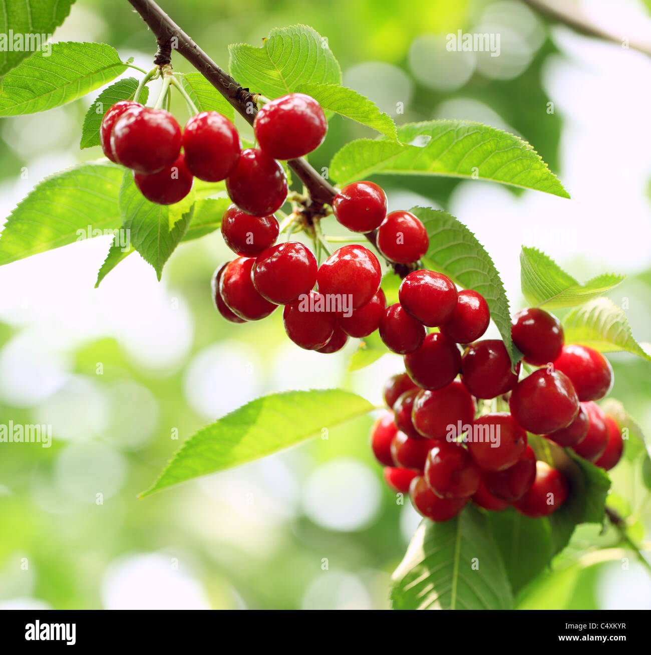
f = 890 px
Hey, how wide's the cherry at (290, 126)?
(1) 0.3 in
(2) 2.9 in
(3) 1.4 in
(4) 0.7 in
(4) 0.7 in
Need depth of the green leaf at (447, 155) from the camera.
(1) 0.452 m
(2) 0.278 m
(2) 0.278 m
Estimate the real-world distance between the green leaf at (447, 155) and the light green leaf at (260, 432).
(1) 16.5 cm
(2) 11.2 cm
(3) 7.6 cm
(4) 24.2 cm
(2) 11.2 cm
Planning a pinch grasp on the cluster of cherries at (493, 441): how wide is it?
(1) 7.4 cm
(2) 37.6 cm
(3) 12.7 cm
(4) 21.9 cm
(1) 7.4 cm
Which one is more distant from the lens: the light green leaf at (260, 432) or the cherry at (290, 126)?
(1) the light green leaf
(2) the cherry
(1) the light green leaf
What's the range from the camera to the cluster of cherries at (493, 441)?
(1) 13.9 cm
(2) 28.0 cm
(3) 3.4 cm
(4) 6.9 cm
(2) 28.0 cm
